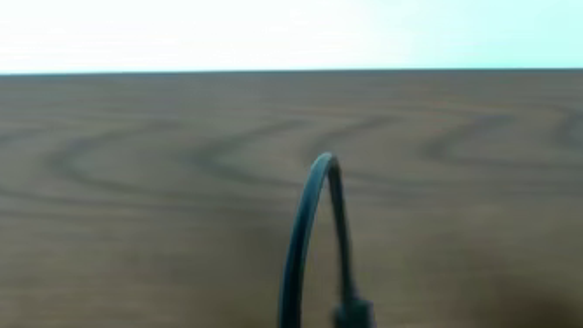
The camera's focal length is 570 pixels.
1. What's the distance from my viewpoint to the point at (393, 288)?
0.407 metres
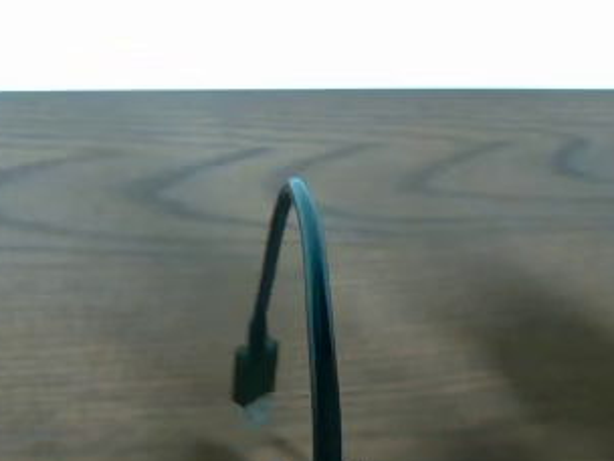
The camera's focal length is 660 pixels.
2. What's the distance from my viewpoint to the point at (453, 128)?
0.546 metres
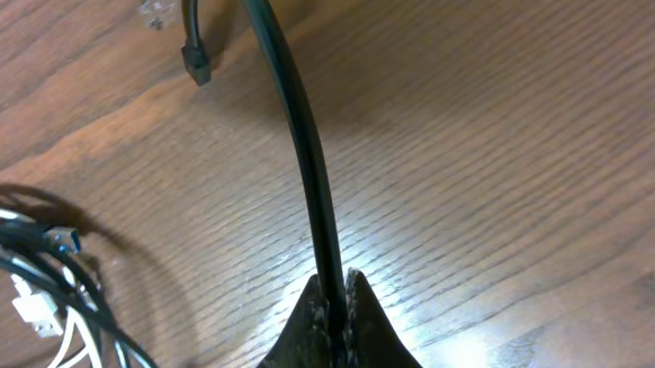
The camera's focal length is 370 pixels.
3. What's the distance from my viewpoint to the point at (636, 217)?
0.173 metres
